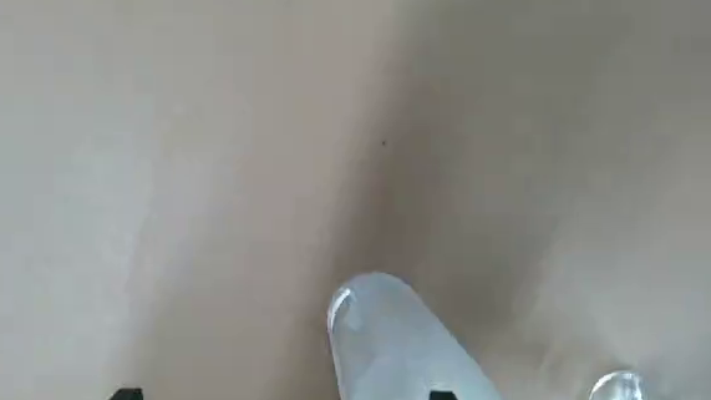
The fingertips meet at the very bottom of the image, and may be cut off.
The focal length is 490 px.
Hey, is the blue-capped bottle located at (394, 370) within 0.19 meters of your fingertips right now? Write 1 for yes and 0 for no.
1

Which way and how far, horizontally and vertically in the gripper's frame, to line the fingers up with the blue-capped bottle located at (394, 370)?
right: 0.046 meters and down: 0.023 meters

